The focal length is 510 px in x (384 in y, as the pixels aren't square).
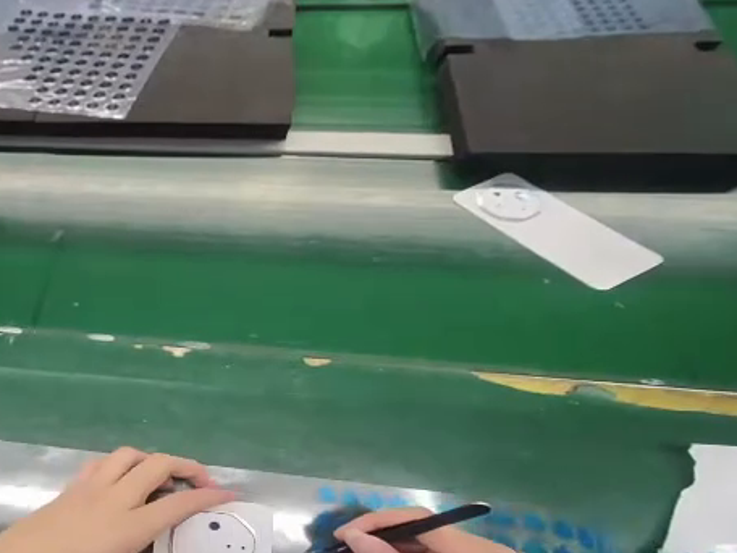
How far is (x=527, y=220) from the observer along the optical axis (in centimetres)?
59.1

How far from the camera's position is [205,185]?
52.7 cm

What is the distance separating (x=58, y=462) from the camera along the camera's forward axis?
29.9 centimetres

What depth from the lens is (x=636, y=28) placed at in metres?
0.771

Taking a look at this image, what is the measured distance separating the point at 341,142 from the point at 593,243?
0.264 m

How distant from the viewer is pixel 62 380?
33.8cm

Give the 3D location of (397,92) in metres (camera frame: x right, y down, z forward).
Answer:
(0.017, -0.289, 0.777)

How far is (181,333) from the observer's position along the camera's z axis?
399 millimetres

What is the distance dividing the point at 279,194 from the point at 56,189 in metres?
0.220

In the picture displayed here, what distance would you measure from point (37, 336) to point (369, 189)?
36.6 centimetres

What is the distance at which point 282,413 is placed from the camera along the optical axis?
37.6 cm

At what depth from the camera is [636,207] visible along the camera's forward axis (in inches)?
25.26

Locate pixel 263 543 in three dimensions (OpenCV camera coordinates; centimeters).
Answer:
(-5.3, 21.9, 30.1)

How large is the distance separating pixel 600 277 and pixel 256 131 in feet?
1.145

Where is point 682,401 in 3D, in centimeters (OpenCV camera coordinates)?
(21.0, 12.7, 49.4)

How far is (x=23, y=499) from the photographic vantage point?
27.0cm
